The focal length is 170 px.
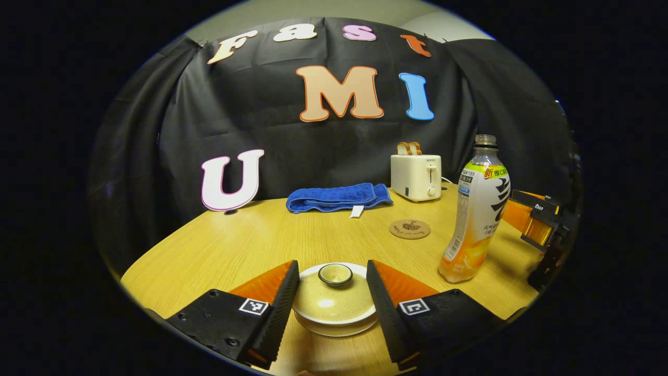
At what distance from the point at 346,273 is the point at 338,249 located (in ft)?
0.600

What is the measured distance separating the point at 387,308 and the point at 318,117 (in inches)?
28.19

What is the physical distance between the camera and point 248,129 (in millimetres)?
666

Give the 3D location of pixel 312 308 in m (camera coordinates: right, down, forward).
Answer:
(-0.016, 0.099, 0.094)

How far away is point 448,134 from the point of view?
70.5 centimetres

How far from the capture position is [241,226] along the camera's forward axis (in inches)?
16.30

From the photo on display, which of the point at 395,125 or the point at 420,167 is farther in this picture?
the point at 395,125

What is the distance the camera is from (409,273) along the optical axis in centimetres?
20.1

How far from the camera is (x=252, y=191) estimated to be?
2.056ft

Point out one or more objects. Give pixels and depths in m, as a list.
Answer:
- knob (334, 273): 0.122 m
- cloth wall (323, 141): 0.703 m
- teacup lid (334, 295): 0.104 m
- table (250, 245): 0.309 m

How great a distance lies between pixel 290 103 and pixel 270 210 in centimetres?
51.8

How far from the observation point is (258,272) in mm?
219

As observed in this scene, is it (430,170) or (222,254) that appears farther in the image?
(430,170)

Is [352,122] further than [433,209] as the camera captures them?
Yes

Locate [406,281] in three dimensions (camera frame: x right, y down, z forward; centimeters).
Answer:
(5.2, 7.4, 9.5)

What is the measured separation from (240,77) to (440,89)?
41.95 inches

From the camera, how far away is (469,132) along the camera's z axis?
0.693 m

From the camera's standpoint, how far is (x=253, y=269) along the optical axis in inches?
8.91
